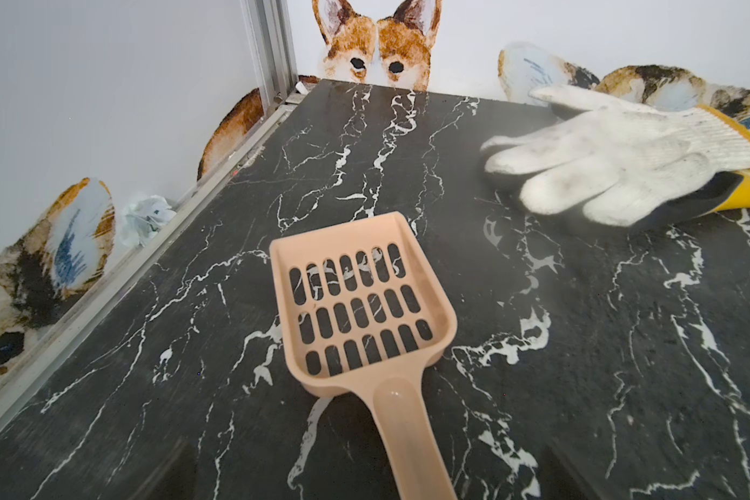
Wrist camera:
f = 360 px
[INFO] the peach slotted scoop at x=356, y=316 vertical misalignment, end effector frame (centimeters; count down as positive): 3.7
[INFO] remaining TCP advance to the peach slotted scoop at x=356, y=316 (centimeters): 11.3
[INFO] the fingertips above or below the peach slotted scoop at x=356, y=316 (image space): below
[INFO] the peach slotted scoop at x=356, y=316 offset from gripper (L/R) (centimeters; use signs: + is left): 1.0
